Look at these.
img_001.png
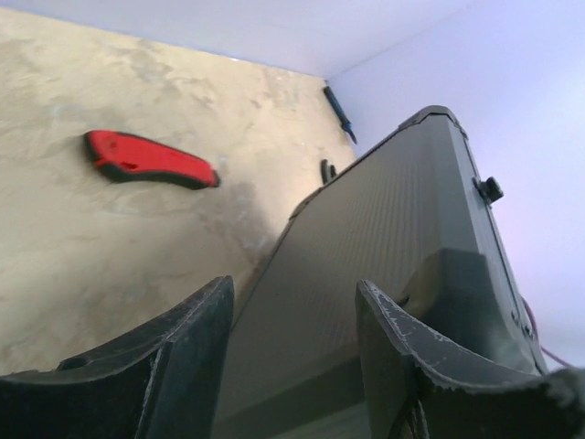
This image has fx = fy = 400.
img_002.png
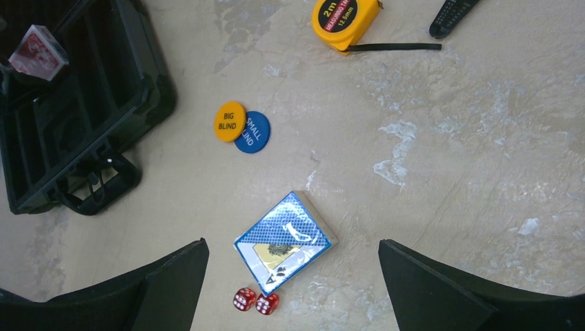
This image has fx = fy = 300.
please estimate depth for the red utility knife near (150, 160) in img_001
0.332 meters.
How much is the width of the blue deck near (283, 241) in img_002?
0.064 meters.
